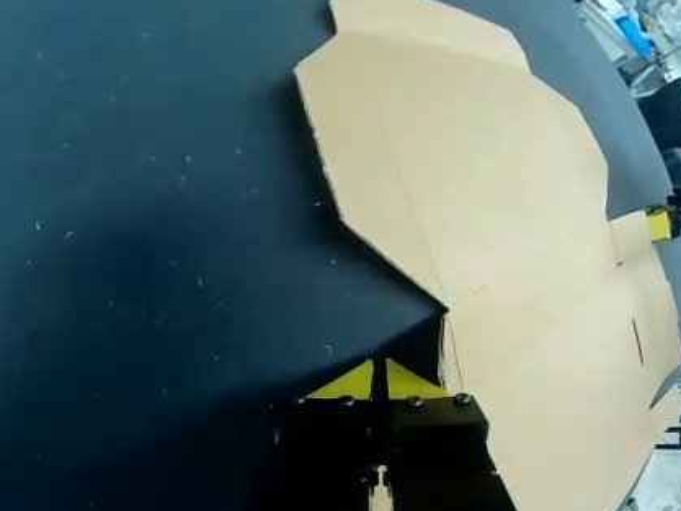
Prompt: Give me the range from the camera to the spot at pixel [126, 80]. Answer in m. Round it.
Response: 0.10m

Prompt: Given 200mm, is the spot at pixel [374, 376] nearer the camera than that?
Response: yep

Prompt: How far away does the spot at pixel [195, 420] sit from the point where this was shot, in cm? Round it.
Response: 9cm

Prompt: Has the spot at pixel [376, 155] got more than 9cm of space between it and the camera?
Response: yep

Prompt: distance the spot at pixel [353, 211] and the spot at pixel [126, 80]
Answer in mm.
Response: 105mm

